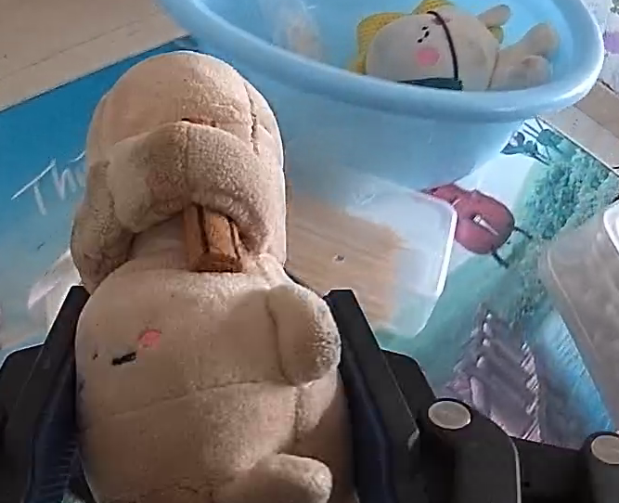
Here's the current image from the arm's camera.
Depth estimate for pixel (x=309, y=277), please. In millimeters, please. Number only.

252

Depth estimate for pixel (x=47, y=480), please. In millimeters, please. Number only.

72

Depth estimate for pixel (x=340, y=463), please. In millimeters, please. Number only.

89

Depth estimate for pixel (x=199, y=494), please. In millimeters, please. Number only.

78

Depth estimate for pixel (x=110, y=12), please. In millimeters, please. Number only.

1291

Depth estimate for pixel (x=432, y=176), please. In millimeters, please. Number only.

280

